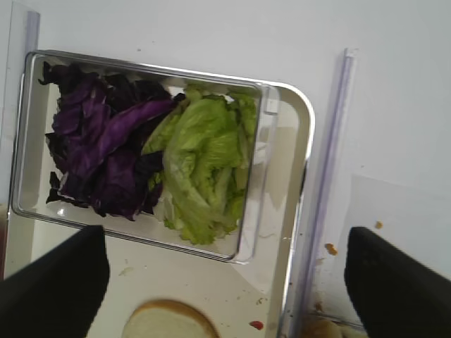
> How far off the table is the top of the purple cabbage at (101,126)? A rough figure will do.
about 4 centimeters
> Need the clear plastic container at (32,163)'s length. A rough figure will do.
about 22 centimeters
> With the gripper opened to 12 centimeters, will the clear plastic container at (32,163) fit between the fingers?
no
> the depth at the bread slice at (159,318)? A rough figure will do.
about 31 centimeters
